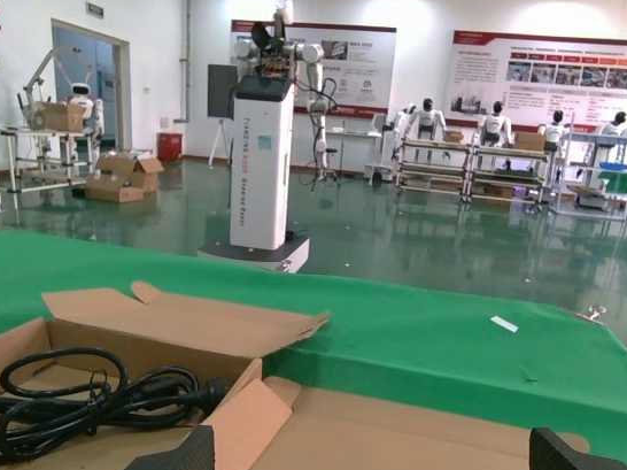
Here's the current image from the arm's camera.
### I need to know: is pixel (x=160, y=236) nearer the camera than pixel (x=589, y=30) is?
yes

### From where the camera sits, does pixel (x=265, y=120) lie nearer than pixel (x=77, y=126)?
yes

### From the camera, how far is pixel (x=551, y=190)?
Estimated at 5.58 m.

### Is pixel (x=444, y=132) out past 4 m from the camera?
yes

